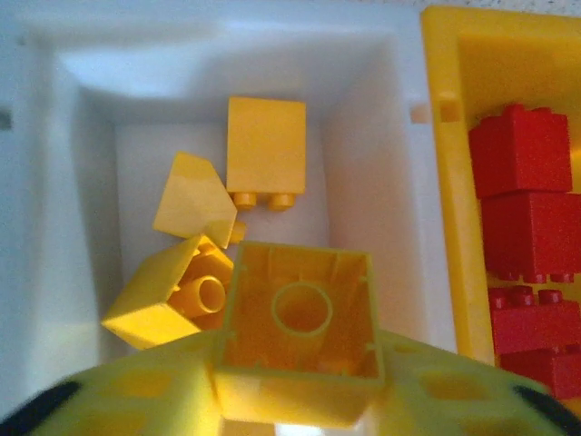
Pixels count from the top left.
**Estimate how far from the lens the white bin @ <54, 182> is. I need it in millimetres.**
99 millimetres.

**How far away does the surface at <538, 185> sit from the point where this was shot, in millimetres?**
The surface at <538, 185> sits about 164 millimetres away.

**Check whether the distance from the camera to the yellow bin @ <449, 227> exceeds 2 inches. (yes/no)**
yes

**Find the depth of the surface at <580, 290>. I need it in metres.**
That's 0.180 metres.

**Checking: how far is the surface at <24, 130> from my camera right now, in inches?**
The depth is 3.4 inches.

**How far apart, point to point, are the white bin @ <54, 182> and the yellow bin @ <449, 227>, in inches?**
It comes to 4.5 inches.

